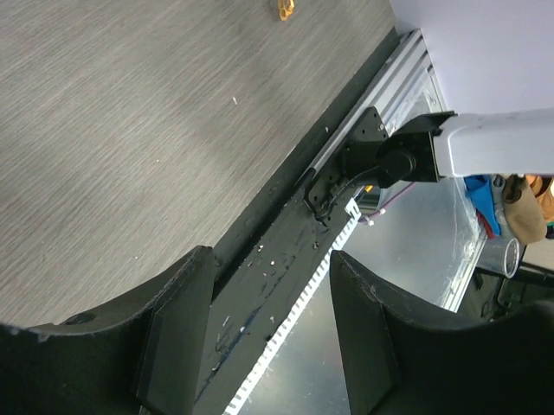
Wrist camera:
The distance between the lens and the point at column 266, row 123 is 0.403 metres.
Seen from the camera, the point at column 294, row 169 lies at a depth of 0.451 metres.
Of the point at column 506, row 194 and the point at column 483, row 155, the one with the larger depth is the point at column 506, row 194.
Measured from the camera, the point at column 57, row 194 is 0.272 metres away.
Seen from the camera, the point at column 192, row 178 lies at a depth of 0.347 metres.
